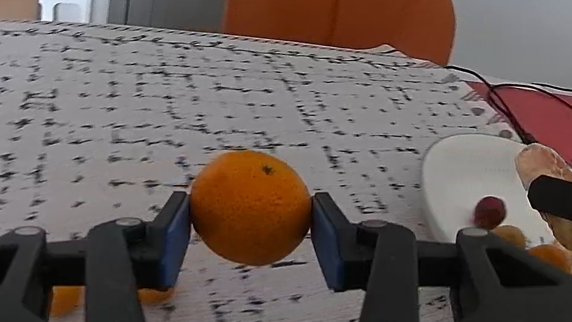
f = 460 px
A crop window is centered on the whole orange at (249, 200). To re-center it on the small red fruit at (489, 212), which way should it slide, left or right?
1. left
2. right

2

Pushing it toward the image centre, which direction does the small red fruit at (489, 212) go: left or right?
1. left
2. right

1

